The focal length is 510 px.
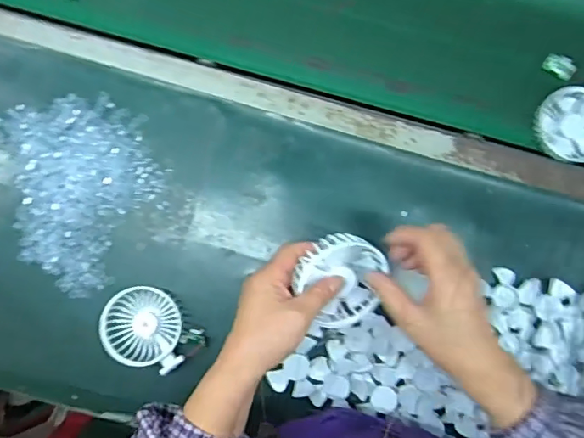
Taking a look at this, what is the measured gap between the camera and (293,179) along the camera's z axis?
0.653 metres

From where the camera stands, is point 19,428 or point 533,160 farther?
point 19,428

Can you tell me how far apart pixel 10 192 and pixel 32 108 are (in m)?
0.108

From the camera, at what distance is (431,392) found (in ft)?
2.016

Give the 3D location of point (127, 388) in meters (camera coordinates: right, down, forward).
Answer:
(-0.193, 0.199, 0.610)

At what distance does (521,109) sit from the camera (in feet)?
2.233

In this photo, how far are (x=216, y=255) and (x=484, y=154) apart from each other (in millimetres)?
353

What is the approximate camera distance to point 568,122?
25.29 inches

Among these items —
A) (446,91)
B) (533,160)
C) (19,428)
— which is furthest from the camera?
(19,428)

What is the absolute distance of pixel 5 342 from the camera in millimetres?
637

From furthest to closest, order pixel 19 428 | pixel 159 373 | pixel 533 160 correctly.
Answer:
pixel 19 428
pixel 533 160
pixel 159 373

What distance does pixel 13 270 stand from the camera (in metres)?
0.642

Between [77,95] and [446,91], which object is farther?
[446,91]

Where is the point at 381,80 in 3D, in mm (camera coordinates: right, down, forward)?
(137, -212, 781)

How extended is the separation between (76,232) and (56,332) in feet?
0.408

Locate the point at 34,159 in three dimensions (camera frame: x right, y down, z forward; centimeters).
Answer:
(-31.4, -7.3, 63.8)

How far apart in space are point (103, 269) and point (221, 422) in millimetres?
297

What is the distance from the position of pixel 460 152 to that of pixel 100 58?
1.510 feet

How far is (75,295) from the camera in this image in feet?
2.070

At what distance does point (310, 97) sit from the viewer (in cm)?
66.4

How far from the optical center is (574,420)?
1.242ft

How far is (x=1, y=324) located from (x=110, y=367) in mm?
150
